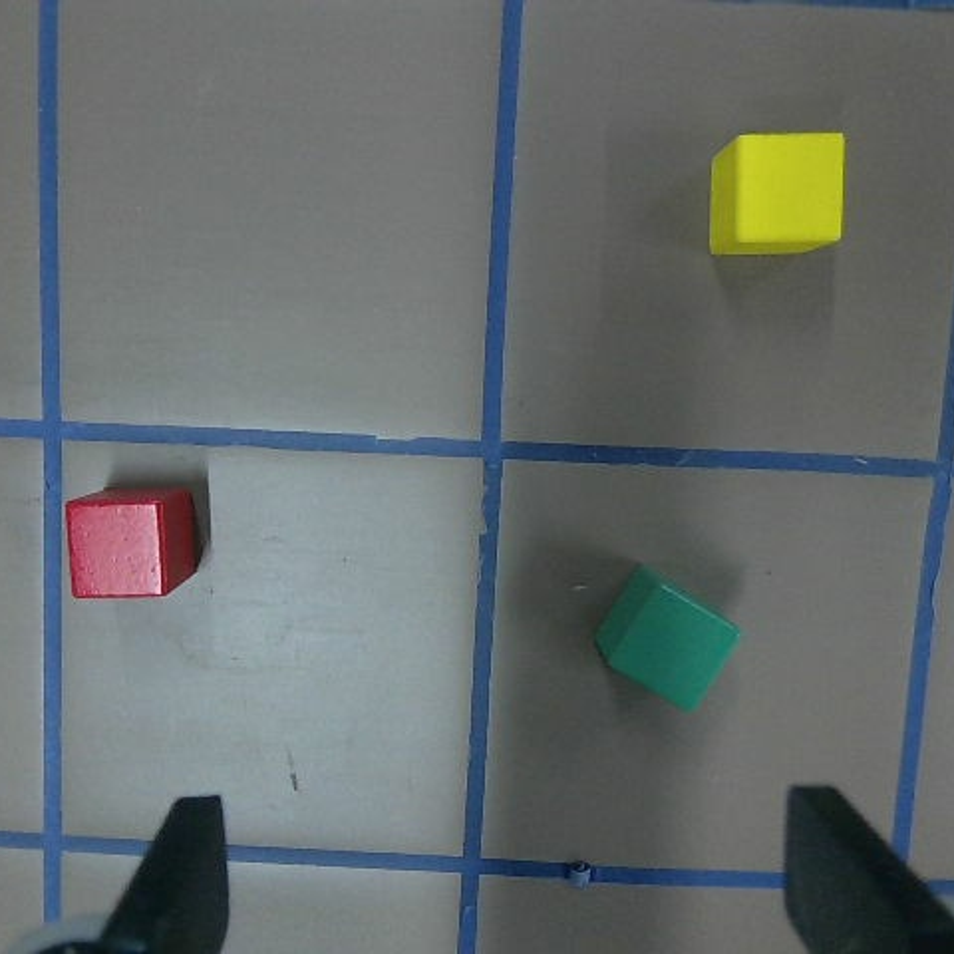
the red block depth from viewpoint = 45.2 cm.
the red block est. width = 6.6 cm.
